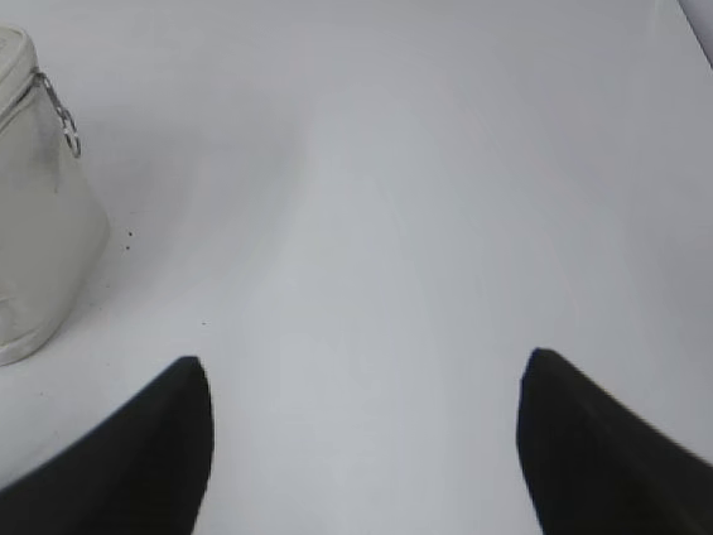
By how much should the gripper move forward to bring its tips level with the bag at x=19, y=210? A rough figure will do. Reply in plain English.
To be level with the bag at x=19, y=210, the gripper must still advance 9in.

State whether the bag at x=19, y=210 appears left or right of the gripper. Reply in plain English.
With respect to the fingers, the bag at x=19, y=210 is located on the left.

